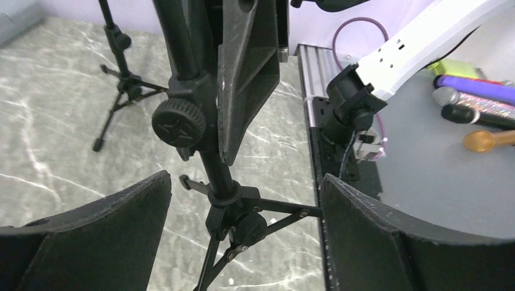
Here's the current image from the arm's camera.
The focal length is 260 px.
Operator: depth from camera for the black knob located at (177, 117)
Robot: That's 10.7 centimetres.
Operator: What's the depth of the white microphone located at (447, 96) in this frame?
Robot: I'd say 61.4 centimetres.
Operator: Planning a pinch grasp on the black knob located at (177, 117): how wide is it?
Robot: That'd be about 2.1 centimetres.
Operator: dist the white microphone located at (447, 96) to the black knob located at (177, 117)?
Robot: Just about 71.0 centimetres.
